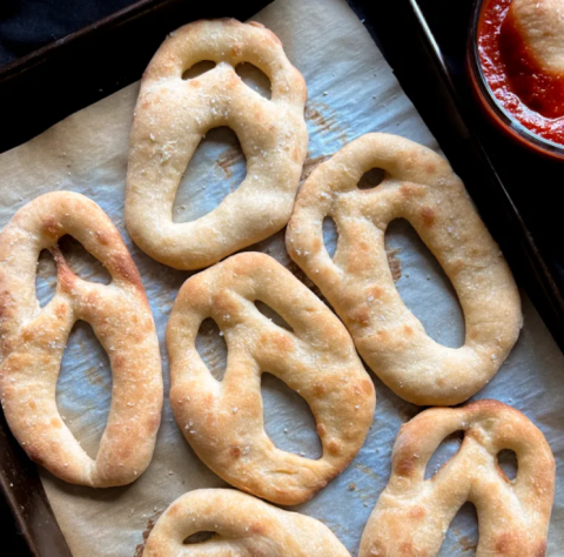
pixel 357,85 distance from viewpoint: 60.4 centimetres
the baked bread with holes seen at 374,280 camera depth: 58.2 centimetres
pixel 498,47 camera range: 56.0 centimetres
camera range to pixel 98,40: 58.0 centimetres
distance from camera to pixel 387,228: 59.8 centimetres
